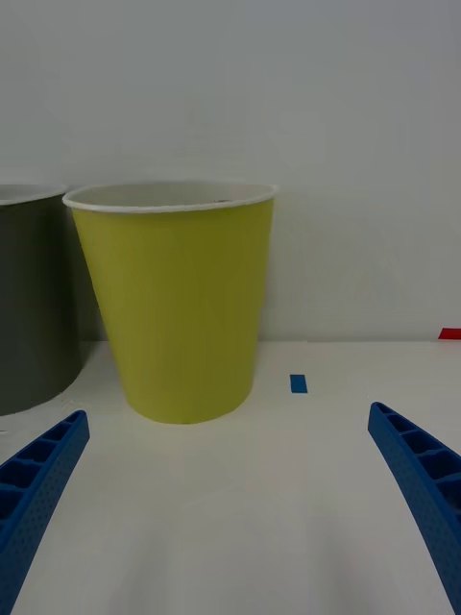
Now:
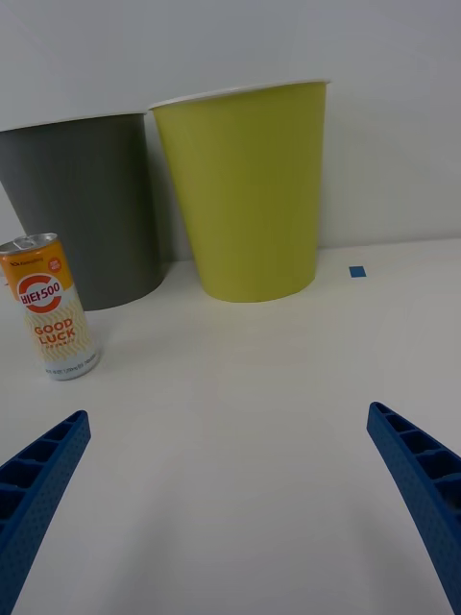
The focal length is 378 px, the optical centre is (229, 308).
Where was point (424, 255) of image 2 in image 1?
[366, 361]
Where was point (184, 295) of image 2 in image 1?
[103, 402]
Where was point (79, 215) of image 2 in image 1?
out of view
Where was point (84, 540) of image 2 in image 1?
out of view
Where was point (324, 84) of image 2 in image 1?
[271, 199]
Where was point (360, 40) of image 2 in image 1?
[312, 140]
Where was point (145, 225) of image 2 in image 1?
[60, 319]
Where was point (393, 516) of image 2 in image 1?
out of view
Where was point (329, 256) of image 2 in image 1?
[270, 352]
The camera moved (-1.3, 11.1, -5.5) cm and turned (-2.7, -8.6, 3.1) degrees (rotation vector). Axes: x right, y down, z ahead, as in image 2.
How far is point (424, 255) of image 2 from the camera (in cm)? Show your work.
Same point in image 1: (366, 361)
Lens distortion: small
With the camera's turn undone = (366, 361) rotated by (2.7, 8.6, -3.1) degrees = (436, 336)
Disparity in y = 336 - 255 = 81 px
Pixels from centre = 336 - 308 = 28 px
Depth = (focal length * move down - pixels from centre * move ahead) / disparity = (378 * 11.1 - 28 * (-5.5)) / 81 = (4195.8 - (-154)) / 81 = 4349.8 / 81 = 53.7 cm
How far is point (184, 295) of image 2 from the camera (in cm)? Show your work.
Same point in image 1: (103, 402)
Lens distortion: small
With the camera's turn undone = (103, 402) rotated by (2.7, 8.6, -3.1) degrees = (169, 385)
Disparity in y = 385 - 295 = 90 px
Pixels from centre = 385 - 308 = 77 px
Depth = (focal length * move down - pixels from centre * move ahead) / disparity = (378 * 11.1 - 77 * (-5.5)) / 90 = (4195.8 - (-423.5)) / 90 = 4619.3 / 90 = 51.3 cm
